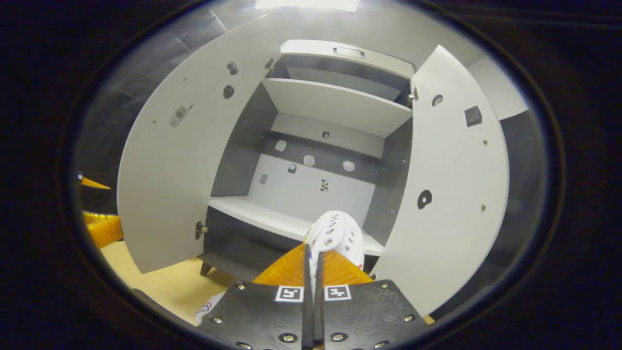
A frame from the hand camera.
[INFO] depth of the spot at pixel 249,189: 0.63 m
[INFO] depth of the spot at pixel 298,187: 0.63 m
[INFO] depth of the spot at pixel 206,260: 0.31 m
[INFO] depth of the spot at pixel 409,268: 0.19 m
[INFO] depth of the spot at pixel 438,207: 0.19 m
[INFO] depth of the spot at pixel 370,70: 0.40 m
